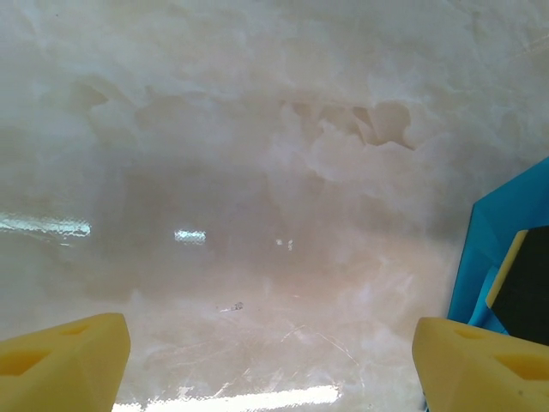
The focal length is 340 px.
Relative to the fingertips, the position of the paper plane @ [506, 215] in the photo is higher.
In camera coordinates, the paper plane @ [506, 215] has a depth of 21 centimetres.
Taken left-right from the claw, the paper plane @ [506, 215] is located 15 centimetres right.
